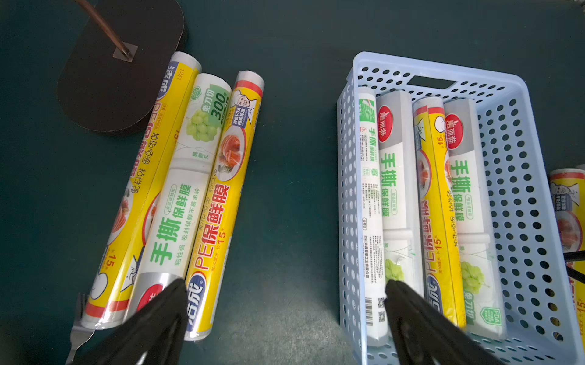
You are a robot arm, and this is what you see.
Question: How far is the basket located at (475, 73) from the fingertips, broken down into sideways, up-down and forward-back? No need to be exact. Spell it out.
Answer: Right: two hundred fifty-one millimetres, up: eighty millimetres and forward: two hundred forty-three millimetres

